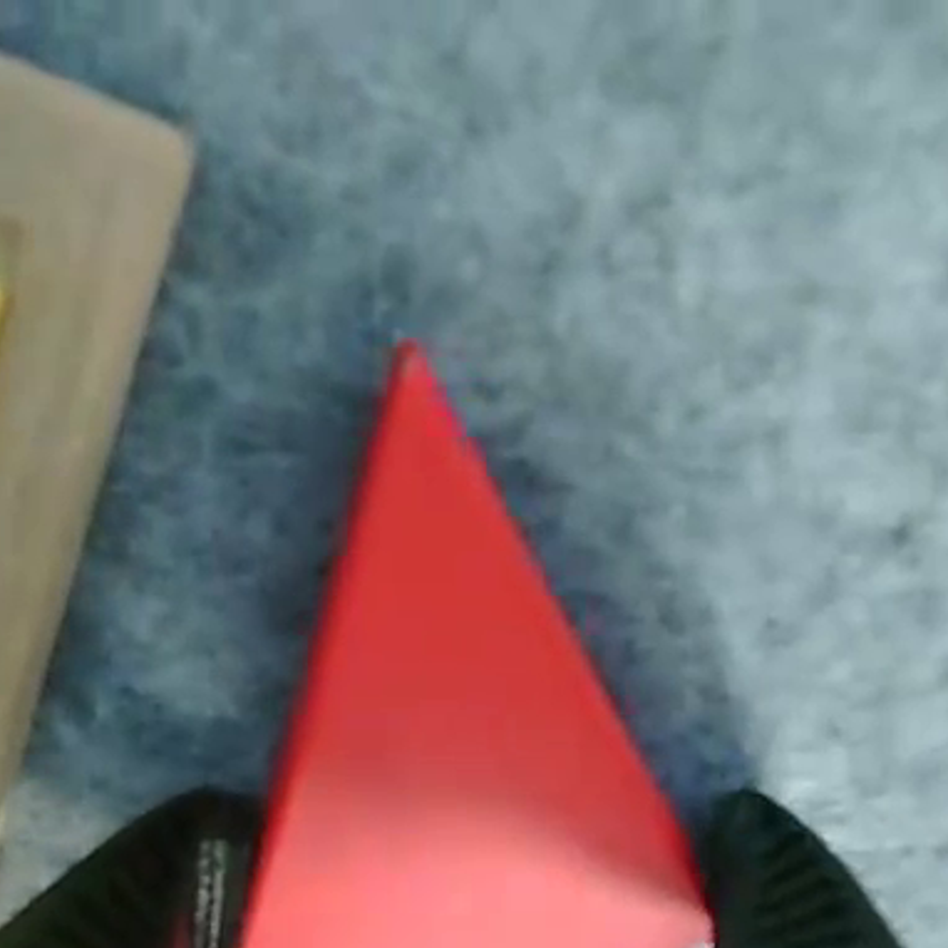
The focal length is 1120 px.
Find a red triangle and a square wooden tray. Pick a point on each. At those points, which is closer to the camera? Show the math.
Red triangle: pixel (477, 867), depth ≈ 10.8 cm
Square wooden tray: pixel (80, 174), depth ≈ 8.4 cm
Depths: 8.4 < 10.8
Closer to the camera: square wooden tray
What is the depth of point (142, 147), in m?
0.083
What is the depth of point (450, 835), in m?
0.106
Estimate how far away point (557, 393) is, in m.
0.099
